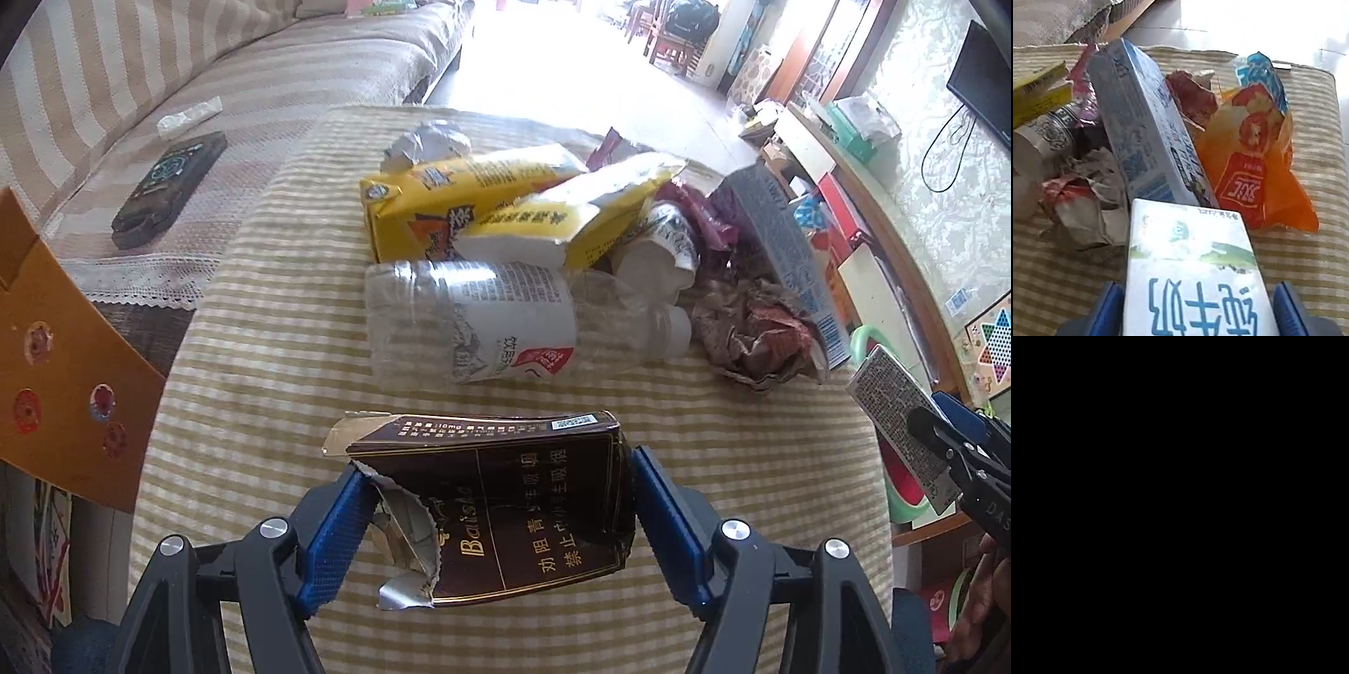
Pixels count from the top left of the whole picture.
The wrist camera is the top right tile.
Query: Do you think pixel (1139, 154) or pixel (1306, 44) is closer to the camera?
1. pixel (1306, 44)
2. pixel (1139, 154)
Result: 2. pixel (1139, 154)
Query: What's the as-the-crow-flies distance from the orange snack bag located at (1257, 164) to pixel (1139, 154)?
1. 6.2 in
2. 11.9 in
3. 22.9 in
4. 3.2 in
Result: 4. 3.2 in
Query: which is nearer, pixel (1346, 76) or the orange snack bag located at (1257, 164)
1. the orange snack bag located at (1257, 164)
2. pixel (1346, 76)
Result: 1. the orange snack bag located at (1257, 164)
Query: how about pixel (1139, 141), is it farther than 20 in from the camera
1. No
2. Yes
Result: 1. No
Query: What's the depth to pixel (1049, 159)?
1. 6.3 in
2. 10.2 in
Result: 2. 10.2 in
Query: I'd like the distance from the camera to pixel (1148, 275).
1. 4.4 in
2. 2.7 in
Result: 1. 4.4 in
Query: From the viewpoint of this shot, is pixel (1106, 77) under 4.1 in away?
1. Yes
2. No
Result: 2. No
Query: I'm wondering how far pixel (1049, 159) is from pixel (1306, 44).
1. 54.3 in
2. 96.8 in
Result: 1. 54.3 in
